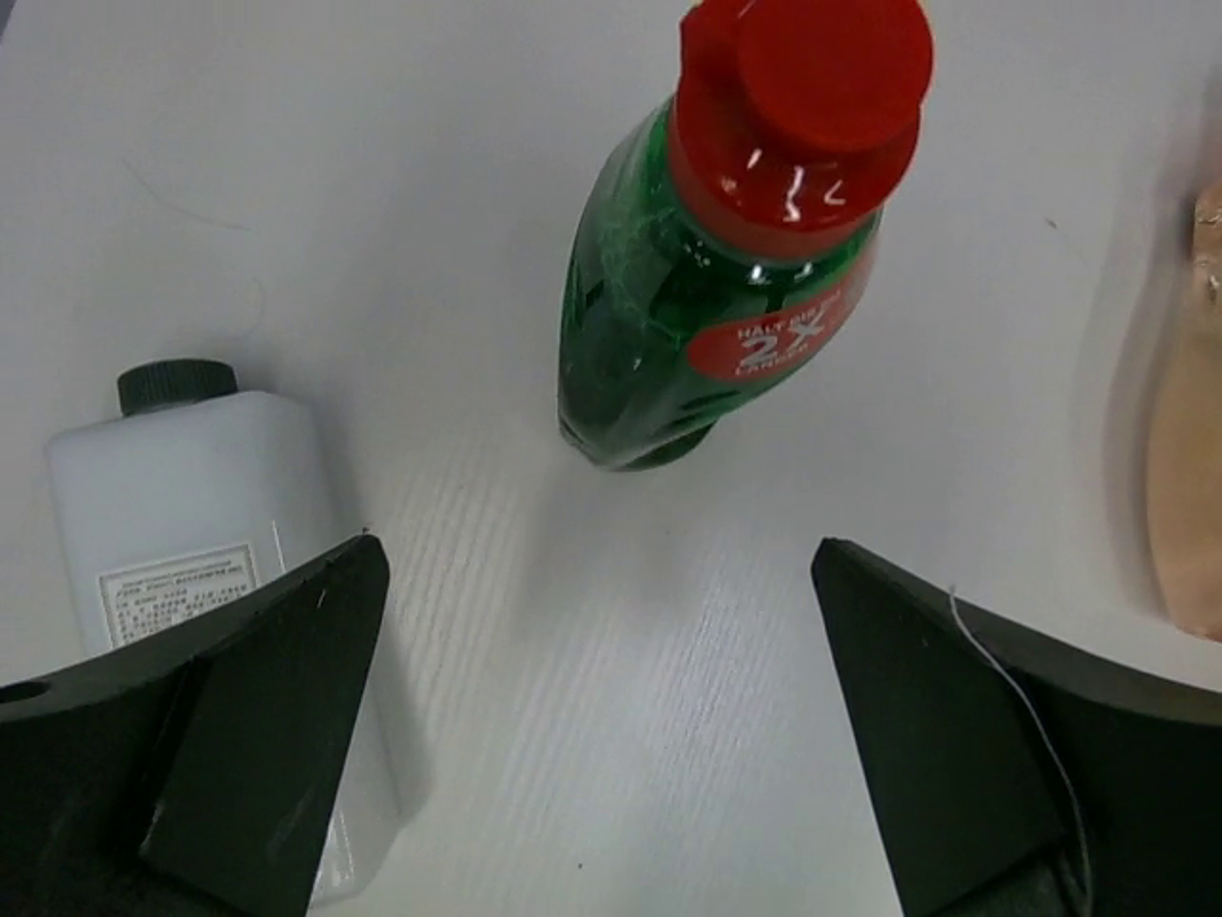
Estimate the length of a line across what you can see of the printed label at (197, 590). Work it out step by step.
Real span ≈ 4.7 cm
Edges: (106, 611), (255, 577)
Apparent span = √((255 − 106)² + (611 − 577)²) = 153 px
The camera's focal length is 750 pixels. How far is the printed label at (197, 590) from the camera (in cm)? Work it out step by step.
Depth = focal length × real span / apparent span = 750 × 4.7 / 153 = 23.0 cm
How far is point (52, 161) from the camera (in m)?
0.277
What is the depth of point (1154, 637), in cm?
28.0
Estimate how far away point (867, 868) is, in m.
0.274
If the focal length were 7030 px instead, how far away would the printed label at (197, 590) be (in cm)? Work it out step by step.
Depth = focal length × real span / apparent span = 7030 × 4.7 / 153 = 216.0 cm
